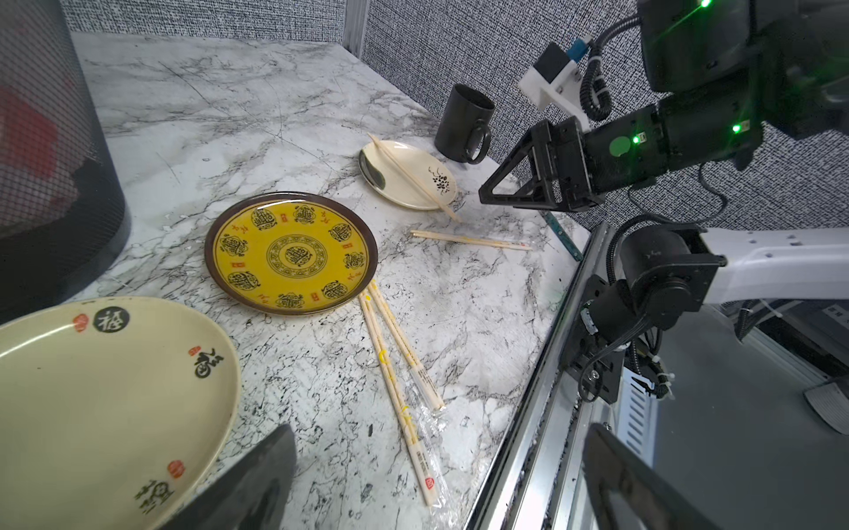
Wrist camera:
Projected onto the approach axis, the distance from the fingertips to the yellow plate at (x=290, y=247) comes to 20.9 centimeters.
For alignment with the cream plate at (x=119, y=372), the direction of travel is left.
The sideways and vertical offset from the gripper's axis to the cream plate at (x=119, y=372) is 20.2 centimeters to the left and 5.2 centimeters down.
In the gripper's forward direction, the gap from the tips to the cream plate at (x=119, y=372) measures 7.9 centimeters.
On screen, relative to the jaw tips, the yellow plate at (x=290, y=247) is higher.
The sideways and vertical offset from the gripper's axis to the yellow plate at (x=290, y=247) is 14.2 centimeters to the left and 2.6 centimeters down.
